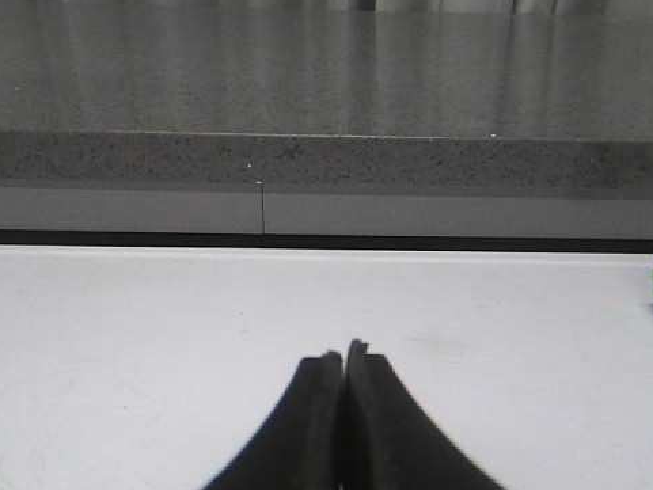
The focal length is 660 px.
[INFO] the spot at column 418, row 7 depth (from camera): 106.0 cm.
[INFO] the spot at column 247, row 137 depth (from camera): 49.3 cm.
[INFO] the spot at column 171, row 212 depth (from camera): 53.6 cm.
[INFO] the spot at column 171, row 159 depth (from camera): 50.3 cm.
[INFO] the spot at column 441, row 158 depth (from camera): 49.6 cm.
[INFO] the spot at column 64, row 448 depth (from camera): 34.6 cm.
